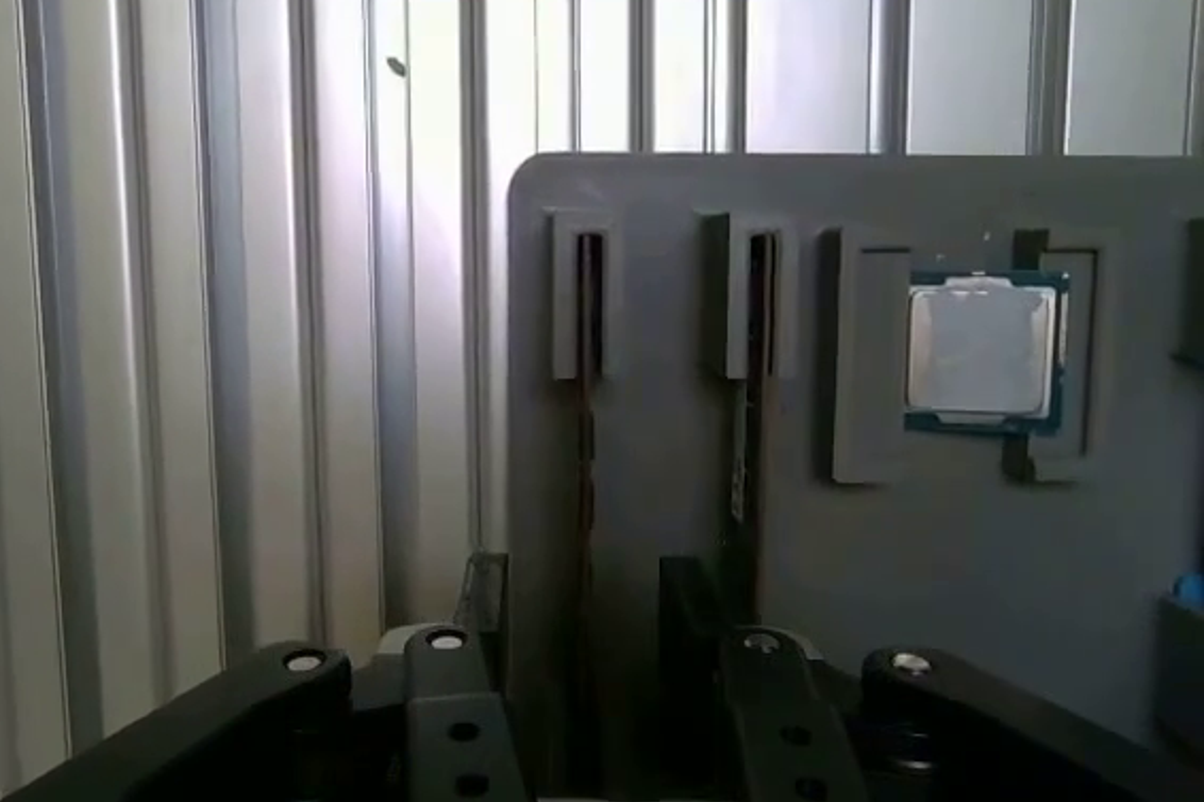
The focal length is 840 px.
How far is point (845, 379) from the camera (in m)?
0.19
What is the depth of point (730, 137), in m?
0.20
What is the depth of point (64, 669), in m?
0.21
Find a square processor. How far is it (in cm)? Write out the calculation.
Location: (983, 330)
Opposite edges: (983, 433), (989, 274)
Size in pixels = √((989 − 983)² + (433 − 274)²) = 159 px
Actual size ≈ 3.7 cm
Depth = focal length × actual size / size in pixels = 840 × 3.7 / 159 = 19.5 cm
